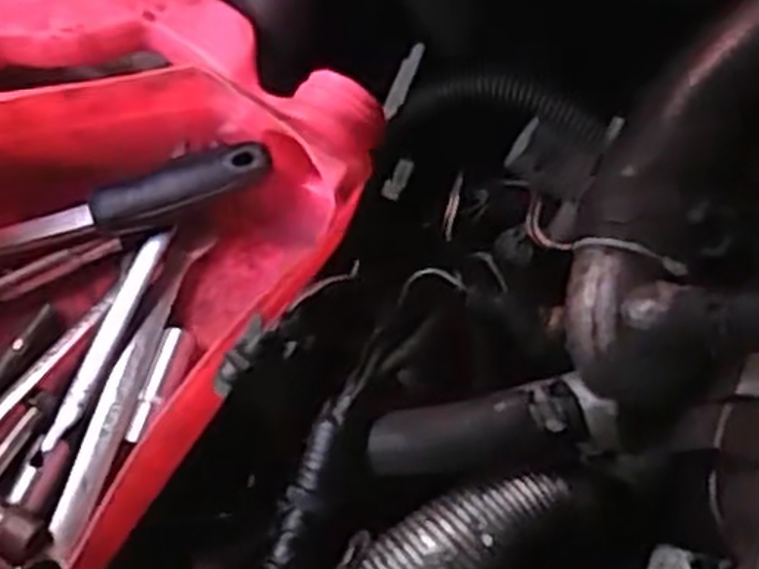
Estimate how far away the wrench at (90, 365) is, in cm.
47.8
